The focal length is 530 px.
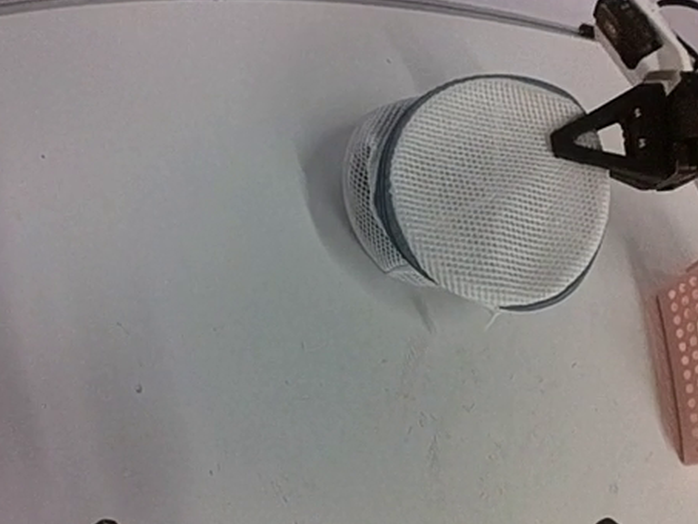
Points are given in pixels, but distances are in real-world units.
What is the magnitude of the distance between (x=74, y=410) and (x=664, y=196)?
68.7cm

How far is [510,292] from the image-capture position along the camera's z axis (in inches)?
13.17

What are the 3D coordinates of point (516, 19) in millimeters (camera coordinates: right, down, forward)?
(252, -371, 717)

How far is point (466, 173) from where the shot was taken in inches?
13.62

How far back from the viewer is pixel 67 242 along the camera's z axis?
31.5 cm

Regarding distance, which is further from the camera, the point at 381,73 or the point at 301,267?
the point at 381,73

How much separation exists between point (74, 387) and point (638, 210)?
0.598 meters

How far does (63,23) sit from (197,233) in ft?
0.847

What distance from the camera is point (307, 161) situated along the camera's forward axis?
416 millimetres

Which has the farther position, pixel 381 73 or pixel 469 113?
pixel 381 73

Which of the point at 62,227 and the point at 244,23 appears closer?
the point at 62,227

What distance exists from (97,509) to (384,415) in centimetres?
18.9

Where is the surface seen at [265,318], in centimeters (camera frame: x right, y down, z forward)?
(-5.4, 3.6, 34.0)

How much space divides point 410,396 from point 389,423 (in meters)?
0.025

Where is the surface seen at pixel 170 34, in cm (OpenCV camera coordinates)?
(-16.3, -20.9, 43.4)

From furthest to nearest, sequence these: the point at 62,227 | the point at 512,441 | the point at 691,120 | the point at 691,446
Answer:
the point at 691,446 → the point at 512,441 → the point at 62,227 → the point at 691,120

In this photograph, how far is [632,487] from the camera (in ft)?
1.230

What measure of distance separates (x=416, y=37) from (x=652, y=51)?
30.4cm

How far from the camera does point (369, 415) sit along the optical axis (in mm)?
332

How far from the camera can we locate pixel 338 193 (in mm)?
411

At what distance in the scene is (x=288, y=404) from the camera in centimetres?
31.7

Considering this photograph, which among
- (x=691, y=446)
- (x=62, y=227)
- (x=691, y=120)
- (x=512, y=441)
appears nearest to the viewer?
(x=691, y=120)

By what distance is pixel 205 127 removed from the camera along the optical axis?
1.300 ft
